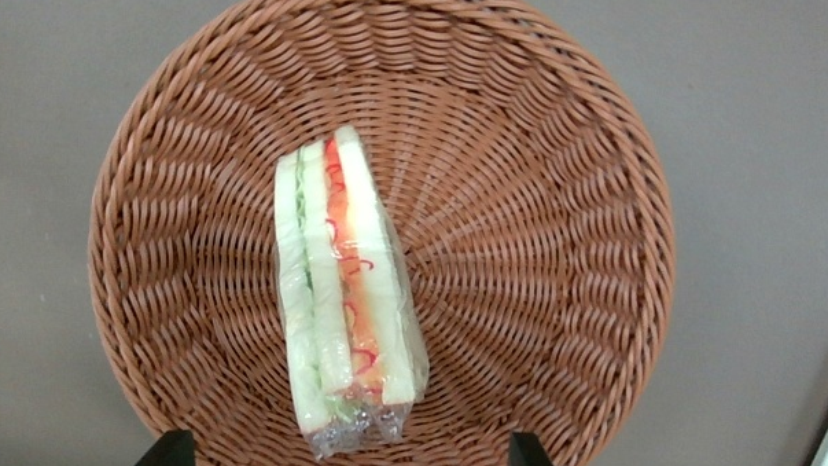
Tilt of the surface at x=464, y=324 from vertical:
86 deg
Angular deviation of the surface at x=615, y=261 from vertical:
25 deg
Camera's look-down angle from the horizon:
83 deg
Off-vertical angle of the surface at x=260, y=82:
29 deg
